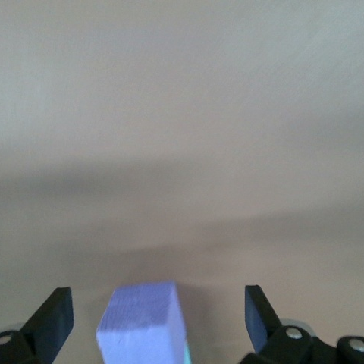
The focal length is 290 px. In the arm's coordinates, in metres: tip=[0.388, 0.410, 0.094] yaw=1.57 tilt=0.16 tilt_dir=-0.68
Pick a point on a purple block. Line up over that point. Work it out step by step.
Purple block: at (144, 322)
Going straight down, the gripper lands at: (177, 223)
Gap right in the picture ≈ -0.020 m
Gap up in the picture ≈ -0.056 m
Picture right, in the arm's axes = (cos(yaw), sin(yaw)) = (cos(1.57), sin(1.57)) = (0.001, 1.000)
Picture up, in the arm's axes = (-sin(yaw), cos(yaw)) = (-1.000, 0.001)
Move = gap right · picture right + gap up · picture up = -0.020 · (0.001, 1.000) + (-0.056) · (-1.000, 0.001) = (0.056, -0.020) m
Target = tip + move = (0.388, 0.410) + (0.056, -0.020) = (0.444, 0.390) m
Distance to move = √(0.056² + (-0.020)²) = 0.059 m
Lined up before the move (within 0.02 m)? 0.059 ≥ 0.02, so no
